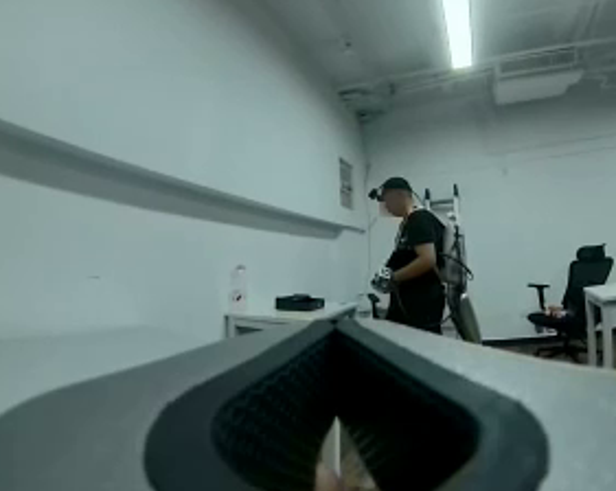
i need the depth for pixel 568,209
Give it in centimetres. 305 cm
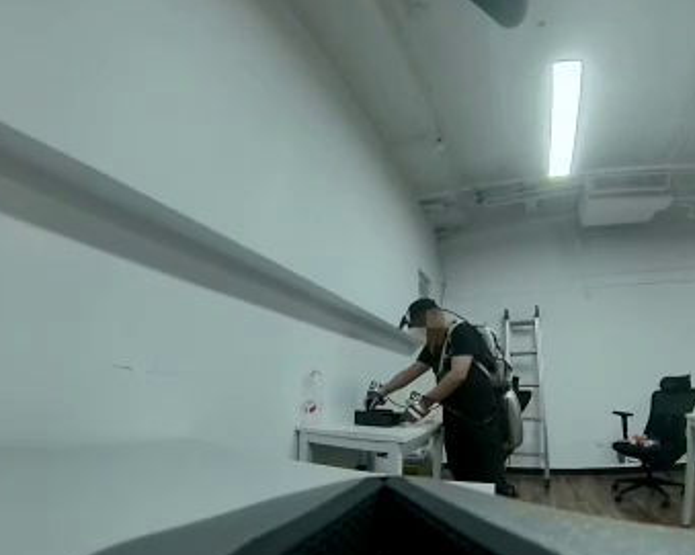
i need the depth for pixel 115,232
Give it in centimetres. 85 cm
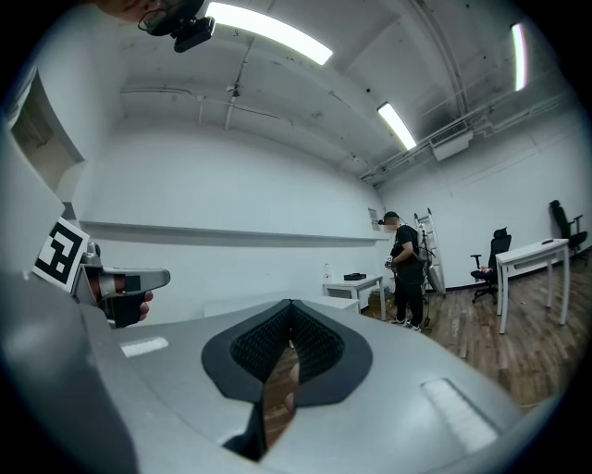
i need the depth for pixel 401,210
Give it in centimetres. 293 cm
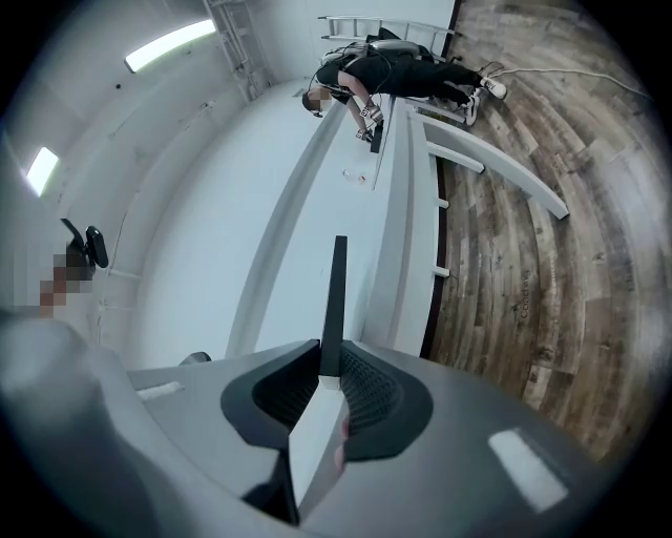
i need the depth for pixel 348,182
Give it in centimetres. 131 cm
